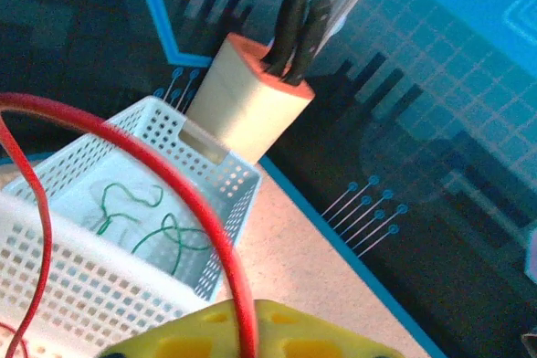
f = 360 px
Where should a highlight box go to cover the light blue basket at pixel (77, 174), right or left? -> left
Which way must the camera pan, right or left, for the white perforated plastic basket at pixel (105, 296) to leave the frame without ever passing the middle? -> right
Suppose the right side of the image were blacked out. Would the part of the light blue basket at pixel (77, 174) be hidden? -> no
